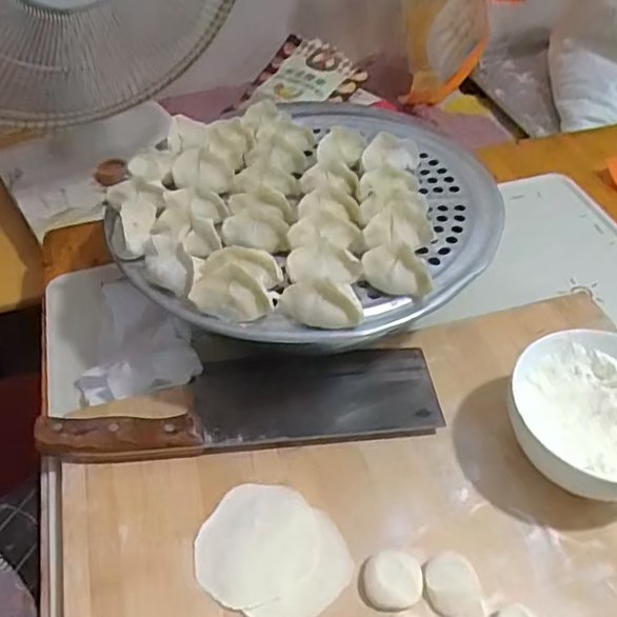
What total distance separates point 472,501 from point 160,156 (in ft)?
1.303

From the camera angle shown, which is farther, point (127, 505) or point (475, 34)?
point (475, 34)

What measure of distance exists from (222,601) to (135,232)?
276 mm

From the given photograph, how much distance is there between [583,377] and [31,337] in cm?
65.1

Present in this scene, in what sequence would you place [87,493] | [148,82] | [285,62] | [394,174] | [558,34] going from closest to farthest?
[87,493]
[394,174]
[148,82]
[285,62]
[558,34]

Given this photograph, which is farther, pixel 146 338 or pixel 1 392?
pixel 1 392

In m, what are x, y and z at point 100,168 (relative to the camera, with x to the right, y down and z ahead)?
(-0.279, -0.187, 0.843)

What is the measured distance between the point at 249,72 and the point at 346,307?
32.97 inches

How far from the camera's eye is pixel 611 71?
2.968ft

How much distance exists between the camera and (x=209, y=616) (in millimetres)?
396

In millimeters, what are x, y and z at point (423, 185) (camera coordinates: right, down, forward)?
(103, -109, 559)

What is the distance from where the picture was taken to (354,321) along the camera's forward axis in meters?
0.438

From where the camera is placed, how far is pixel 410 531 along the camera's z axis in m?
0.433

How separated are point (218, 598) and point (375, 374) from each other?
0.211m

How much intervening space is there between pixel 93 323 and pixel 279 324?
0.825ft

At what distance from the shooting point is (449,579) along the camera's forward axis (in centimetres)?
39.9

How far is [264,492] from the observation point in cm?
45.2

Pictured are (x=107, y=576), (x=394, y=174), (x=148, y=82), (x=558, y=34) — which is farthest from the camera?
(x=558, y=34)

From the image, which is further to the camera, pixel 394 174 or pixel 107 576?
pixel 394 174

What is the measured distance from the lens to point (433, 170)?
576 millimetres

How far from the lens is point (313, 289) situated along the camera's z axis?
42.7 cm

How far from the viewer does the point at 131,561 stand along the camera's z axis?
0.419 m

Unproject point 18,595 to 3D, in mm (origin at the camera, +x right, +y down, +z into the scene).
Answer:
(-198, 196, 428)
